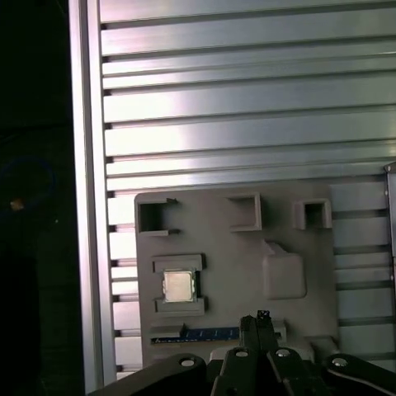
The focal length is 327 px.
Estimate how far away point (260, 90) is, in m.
0.375
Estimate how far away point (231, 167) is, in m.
0.373
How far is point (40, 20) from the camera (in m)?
1.279
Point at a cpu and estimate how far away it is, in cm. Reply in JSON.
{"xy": [179, 285], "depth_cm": 34.9}
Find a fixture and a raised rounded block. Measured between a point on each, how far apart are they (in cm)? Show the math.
Fixture: pixel (238, 272), depth ≈ 36.1 cm
Raised rounded block: pixel (284, 272), depth ≈ 22.1 cm
Difference in the image plane ≈ 4.4 cm
Depth difference = 36.1 - 22.1 = 14.0 cm
Distance = sqrt(difference in the image plane^2 + depth difference^2) = sqrt(4.4^2 + 14.0^2) = 14.7 cm
